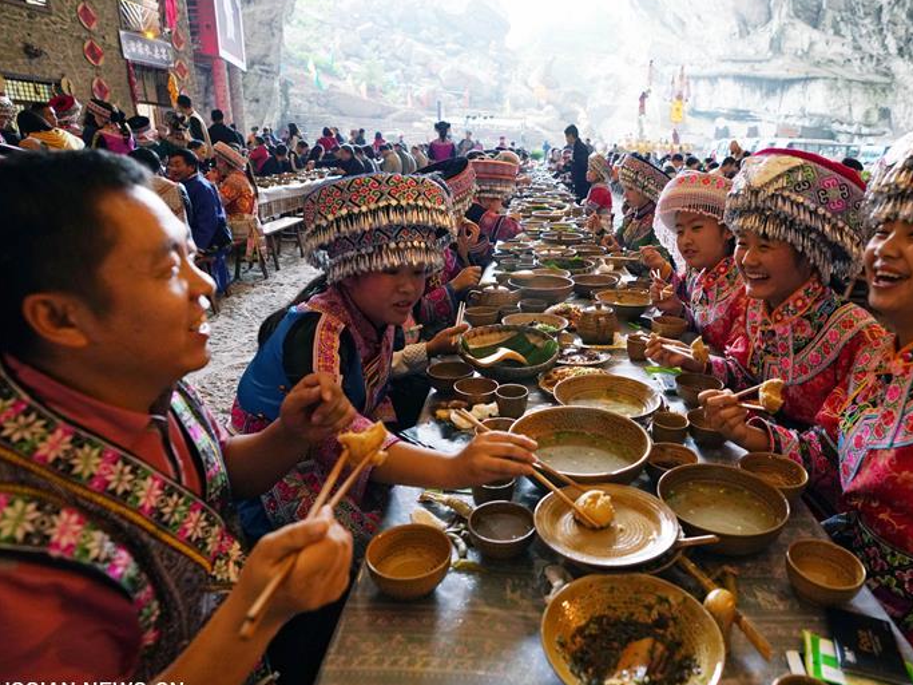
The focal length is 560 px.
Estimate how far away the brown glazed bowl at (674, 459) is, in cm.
230.1
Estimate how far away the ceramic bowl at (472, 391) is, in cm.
277.2
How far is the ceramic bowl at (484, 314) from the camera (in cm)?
372.4
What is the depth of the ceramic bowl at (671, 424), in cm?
243.2
